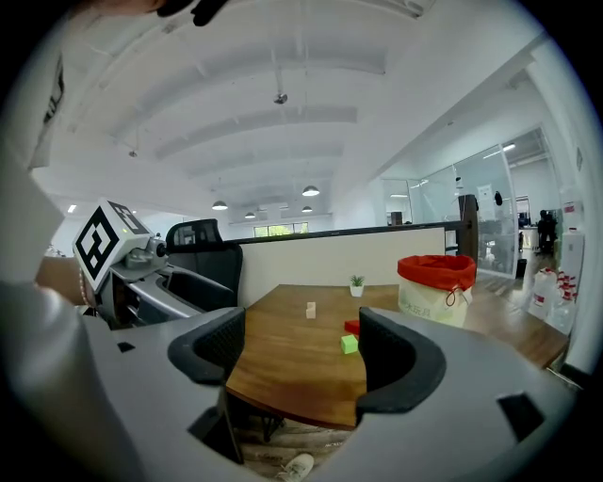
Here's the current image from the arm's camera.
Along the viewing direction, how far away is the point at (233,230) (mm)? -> I'd estimate 5881 mm.
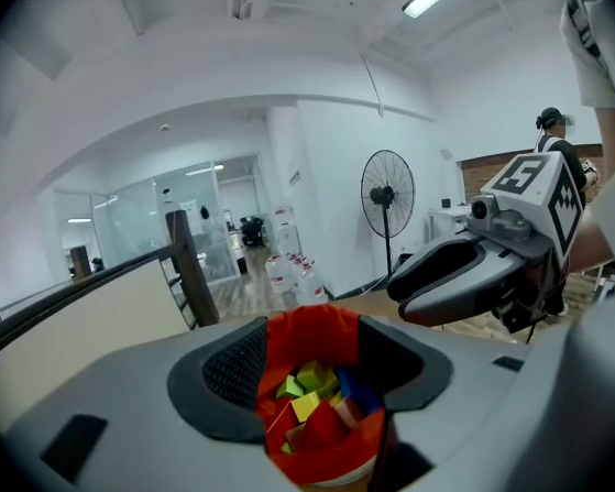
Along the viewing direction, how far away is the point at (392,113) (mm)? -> I'd estimate 1582 mm.
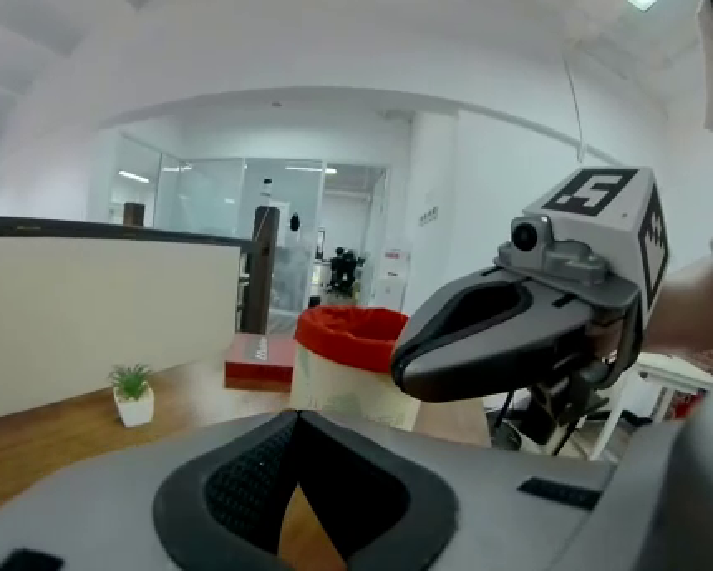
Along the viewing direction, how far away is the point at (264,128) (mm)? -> I'd estimate 3157 mm.
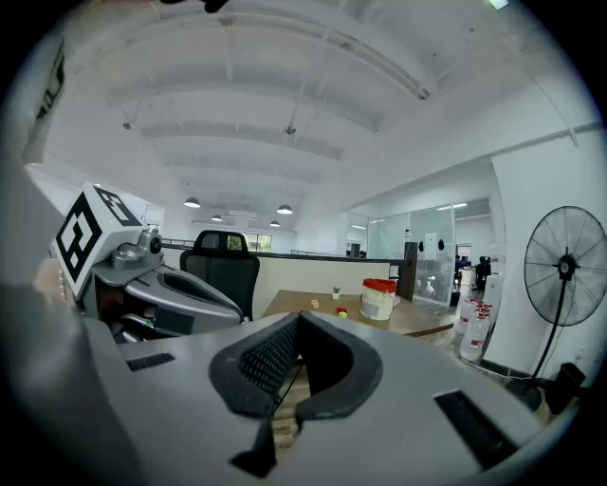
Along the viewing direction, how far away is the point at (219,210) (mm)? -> I'd estimate 5613 mm.
